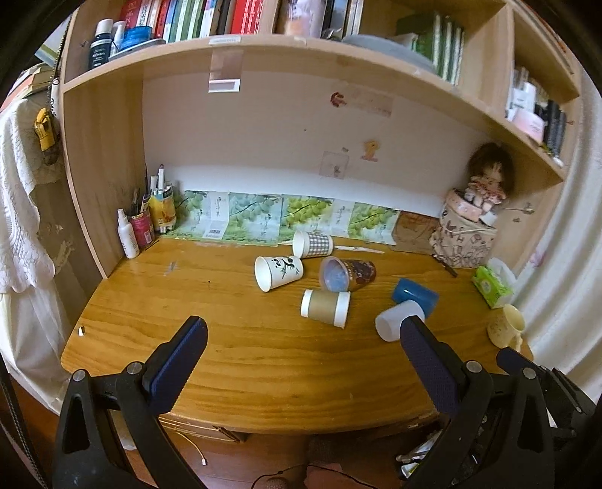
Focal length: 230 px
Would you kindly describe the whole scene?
A wooden desk with a curved front edge has several cups lying on their sides near its middle, and a shelf above it holds books and bottles. A doll sits on a patterned container at the back right, pale curtains hang to the right, and white lacy fabric hangs on the left. Two dark gripper fingers reach in from the bottom of the view.
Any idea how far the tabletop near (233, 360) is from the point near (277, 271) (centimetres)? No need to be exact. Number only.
19
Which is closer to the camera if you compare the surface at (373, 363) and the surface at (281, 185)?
surface at (373, 363)
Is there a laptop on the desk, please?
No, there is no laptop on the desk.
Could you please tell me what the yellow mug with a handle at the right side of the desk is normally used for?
It is normally used for holding drinks such as tea or coffee.
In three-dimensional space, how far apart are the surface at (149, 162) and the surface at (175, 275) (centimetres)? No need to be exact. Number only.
35
